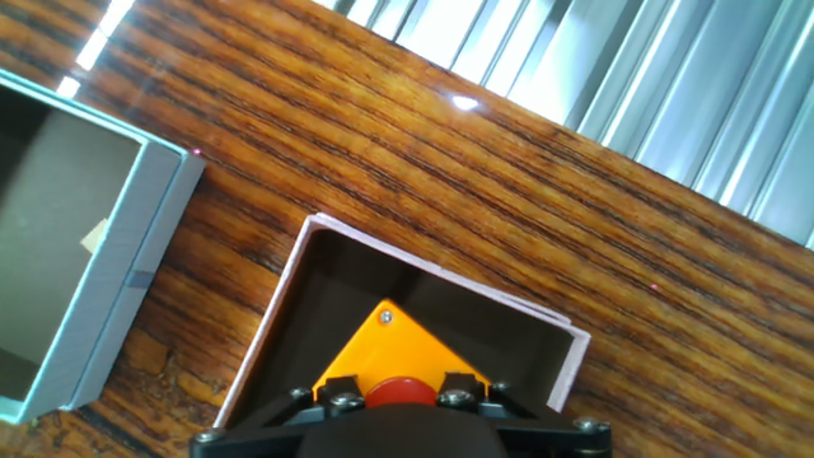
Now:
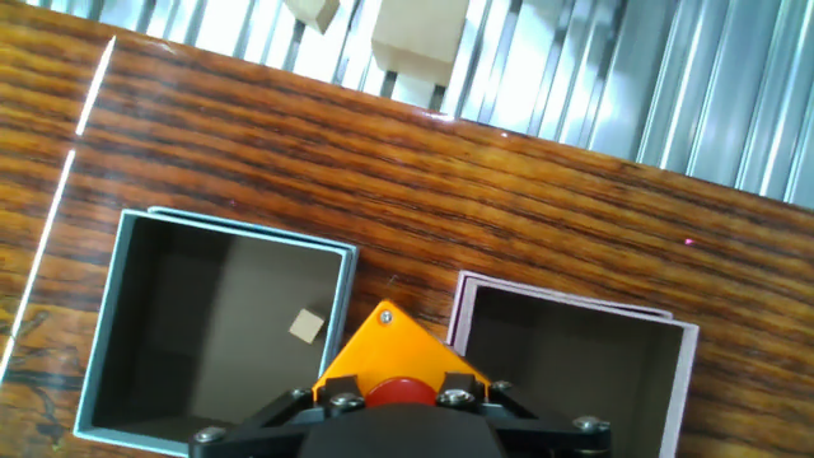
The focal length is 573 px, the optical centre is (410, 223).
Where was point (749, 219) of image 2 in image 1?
[699, 229]
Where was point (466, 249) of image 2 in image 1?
[340, 194]
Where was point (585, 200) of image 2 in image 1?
[500, 164]
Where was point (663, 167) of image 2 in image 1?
[605, 144]
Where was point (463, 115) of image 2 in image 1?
[375, 27]
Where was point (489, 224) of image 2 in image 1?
[376, 169]
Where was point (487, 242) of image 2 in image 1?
[369, 190]
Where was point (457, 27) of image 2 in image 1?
out of view
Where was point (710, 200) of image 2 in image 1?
[655, 196]
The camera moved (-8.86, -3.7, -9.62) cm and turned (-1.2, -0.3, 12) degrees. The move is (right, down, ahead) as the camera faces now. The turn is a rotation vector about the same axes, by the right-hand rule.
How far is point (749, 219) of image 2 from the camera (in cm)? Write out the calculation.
Same point in image 1: (699, 229)
Lens distortion: small
With the camera's turn undone = (699, 229) rotated by (1.2, 0.3, -12) degrees = (697, 156)
Shift in y = 156 - 219 = -63 px
Pixels from centre = 156 - 223 = -67 px
Depth = (focal length * move down - pixels from centre * move ahead) / shift = (573 * (-3.7) - (-67) * (-9.62)) / (-63) = (-2120.1 - 644.54) / (-63) = -2764.64 / (-63) = 43.9 cm
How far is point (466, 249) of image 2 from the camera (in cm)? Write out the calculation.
Same point in image 1: (340, 194)
Lens distortion: small
With the camera's turn undone = (340, 194) rotated by (1.2, 0.3, -12) degrees = (337, 197)
Shift in x = 337 - 466 = -129 px
Pixels from centre = 337 - 410 = -73 px
Depth = (focal length * move right - pixels from centre * move ahead) / shift = (573 * (-8.86) - (-73) * (-9.62)) / (-129) = (-5076.78 - 702.26) / (-129) = -5779.04 / (-129) = 44.8 cm
